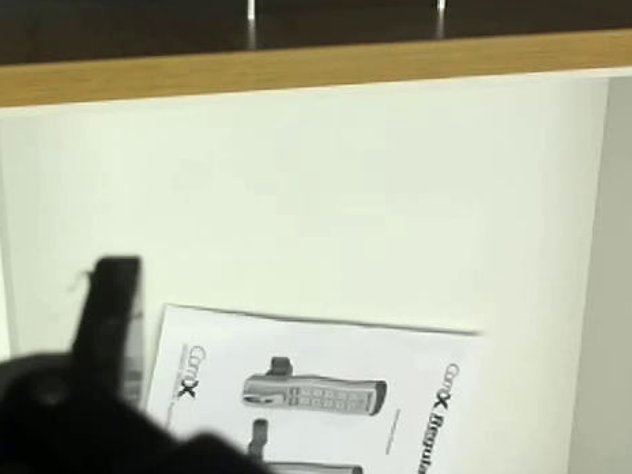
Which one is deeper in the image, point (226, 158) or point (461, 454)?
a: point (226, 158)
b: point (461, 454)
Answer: b
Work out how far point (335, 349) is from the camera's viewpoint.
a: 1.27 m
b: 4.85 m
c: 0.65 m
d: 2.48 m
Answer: c
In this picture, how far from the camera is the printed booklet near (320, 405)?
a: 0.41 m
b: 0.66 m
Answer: b
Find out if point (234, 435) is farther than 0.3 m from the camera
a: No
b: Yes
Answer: b
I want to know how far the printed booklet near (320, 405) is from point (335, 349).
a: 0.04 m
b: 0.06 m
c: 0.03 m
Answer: a
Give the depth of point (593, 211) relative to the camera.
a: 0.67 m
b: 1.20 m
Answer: a
